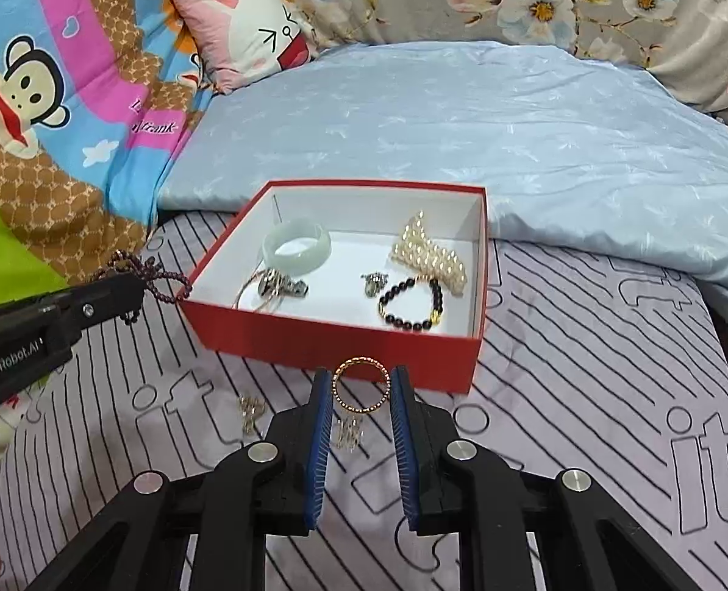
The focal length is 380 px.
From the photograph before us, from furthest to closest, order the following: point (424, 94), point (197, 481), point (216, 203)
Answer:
point (424, 94) → point (216, 203) → point (197, 481)

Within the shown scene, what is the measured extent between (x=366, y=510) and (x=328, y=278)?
0.711 ft

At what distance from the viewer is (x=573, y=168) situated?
403 mm

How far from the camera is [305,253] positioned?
35.7 centimetres

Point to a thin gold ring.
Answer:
(361, 385)

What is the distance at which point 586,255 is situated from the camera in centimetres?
34.2

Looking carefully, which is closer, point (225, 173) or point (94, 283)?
point (94, 283)

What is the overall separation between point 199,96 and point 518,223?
739mm

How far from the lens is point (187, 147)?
56.7 cm

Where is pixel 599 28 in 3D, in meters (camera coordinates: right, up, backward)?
(0.635, 0.714, -0.675)

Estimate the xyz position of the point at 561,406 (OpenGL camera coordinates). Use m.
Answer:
(0.143, -0.081, -0.239)

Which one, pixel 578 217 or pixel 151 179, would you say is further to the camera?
pixel 151 179

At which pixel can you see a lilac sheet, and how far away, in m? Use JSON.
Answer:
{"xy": [574, 396], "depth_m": 0.243}

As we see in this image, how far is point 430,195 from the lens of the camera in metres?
0.35

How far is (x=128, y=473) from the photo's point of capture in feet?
0.76

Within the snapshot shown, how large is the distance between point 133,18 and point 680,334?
101.8cm

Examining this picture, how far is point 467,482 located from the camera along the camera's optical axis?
0.07m

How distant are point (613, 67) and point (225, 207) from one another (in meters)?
1.03

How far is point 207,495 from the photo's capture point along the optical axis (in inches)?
2.48
